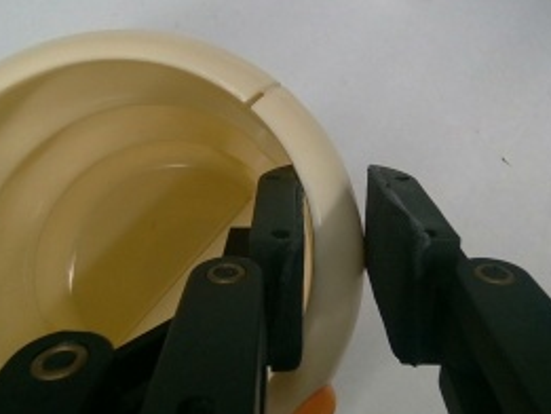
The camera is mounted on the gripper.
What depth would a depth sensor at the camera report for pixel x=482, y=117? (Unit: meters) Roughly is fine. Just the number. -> 0.20
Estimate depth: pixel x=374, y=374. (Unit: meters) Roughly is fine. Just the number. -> 0.18
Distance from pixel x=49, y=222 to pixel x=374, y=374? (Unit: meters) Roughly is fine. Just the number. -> 0.13
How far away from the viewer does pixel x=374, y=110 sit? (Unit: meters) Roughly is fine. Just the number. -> 0.20
